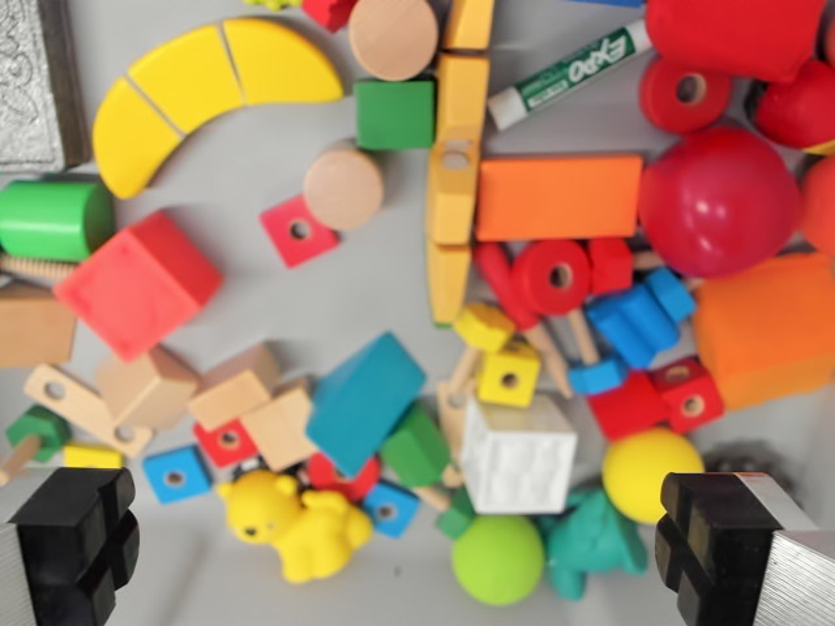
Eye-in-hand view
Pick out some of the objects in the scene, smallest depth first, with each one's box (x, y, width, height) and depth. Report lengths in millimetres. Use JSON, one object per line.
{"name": "round wooden block", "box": [348, 0, 90, 81], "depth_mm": 323}
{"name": "red ball", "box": [639, 128, 162, 150], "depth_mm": 332}
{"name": "teal wooden block", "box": [354, 80, 82, 70], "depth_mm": 347}
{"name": "round wooden block", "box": [304, 147, 80, 84], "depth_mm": 350}
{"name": "green cylinder block", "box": [0, 181, 115, 80], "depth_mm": 352}
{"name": "red cube", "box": [53, 211, 169, 150], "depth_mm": 352}
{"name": "green Expo marker", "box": [488, 20, 164, 110], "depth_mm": 359}
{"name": "orange rectangular block", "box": [476, 154, 166, 87], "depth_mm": 377}
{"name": "red cube", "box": [587, 237, 46, 58], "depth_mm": 379}
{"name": "white textured cube", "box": [462, 395, 115, 119], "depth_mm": 391}
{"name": "orange rectangular block", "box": [693, 254, 142, 156], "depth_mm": 393}
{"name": "orange rectangular block", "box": [0, 283, 76, 85], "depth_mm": 394}
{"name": "teal wooden block", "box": [307, 333, 118, 144], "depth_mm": 396}
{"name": "yellow ball", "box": [603, 428, 102, 96], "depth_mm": 406}
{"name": "red cube", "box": [587, 372, 80, 69], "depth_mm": 408}
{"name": "red cube", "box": [650, 357, 74, 76], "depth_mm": 410}
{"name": "green cylinder block", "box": [7, 406, 65, 56], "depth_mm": 417}
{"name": "lime green ball", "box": [451, 516, 94, 90], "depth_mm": 419}
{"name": "yellow animal figurine", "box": [218, 470, 155, 113], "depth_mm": 425}
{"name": "red cube", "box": [193, 419, 65, 49], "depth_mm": 435}

